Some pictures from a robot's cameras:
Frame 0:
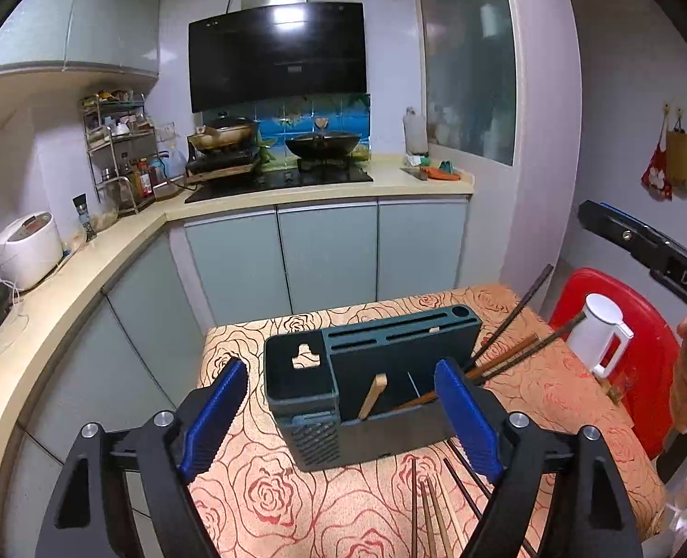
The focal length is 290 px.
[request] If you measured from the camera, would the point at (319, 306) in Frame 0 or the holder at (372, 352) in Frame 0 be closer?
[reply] the holder at (372, 352) in Frame 0
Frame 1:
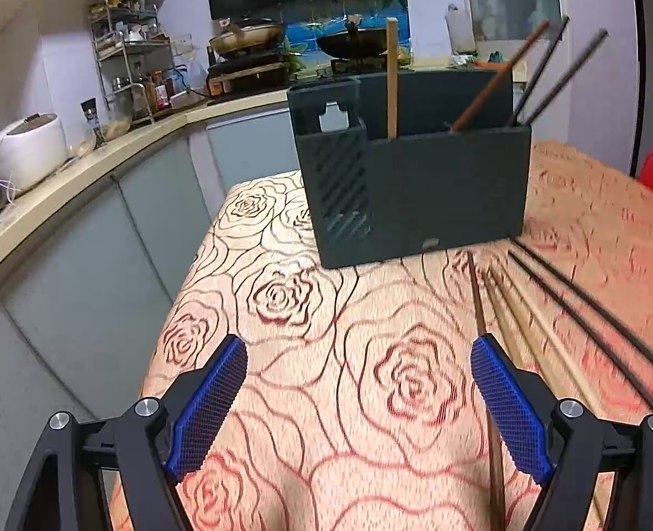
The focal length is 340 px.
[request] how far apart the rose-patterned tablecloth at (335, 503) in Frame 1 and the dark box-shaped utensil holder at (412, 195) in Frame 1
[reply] ~0.236 m
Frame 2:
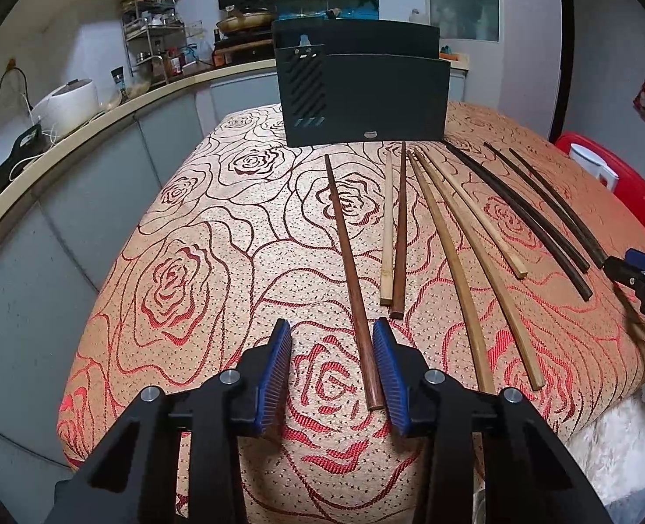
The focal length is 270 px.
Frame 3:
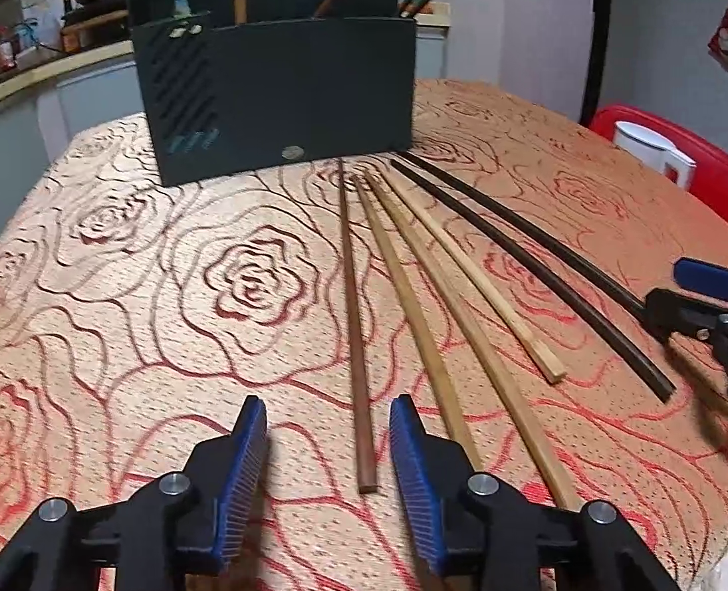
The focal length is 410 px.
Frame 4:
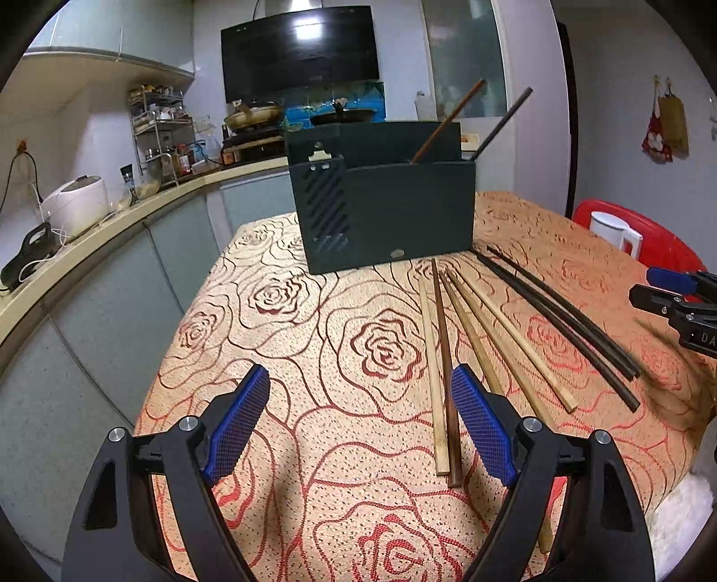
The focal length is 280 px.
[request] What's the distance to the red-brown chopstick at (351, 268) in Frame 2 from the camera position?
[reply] ~0.160 m
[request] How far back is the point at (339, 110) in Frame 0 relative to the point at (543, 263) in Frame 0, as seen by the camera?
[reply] ~0.380 m
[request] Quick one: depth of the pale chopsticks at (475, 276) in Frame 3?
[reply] ~0.195 m
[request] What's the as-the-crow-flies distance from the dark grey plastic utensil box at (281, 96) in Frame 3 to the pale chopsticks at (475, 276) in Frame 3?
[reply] ~0.189 m
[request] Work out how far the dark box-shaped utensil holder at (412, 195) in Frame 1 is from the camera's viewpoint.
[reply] ~0.275 m
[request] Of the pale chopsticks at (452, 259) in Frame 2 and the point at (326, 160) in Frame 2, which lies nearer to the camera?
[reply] the pale chopsticks at (452, 259) in Frame 2
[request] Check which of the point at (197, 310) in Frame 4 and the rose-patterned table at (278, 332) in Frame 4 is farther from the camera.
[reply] the point at (197, 310) in Frame 4
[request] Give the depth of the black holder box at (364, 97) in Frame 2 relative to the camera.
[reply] ~0.270 m
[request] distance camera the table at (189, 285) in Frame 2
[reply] ~0.161 m
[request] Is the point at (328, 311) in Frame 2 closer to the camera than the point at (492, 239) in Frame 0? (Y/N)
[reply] Y
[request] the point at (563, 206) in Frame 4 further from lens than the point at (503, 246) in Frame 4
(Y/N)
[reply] Y
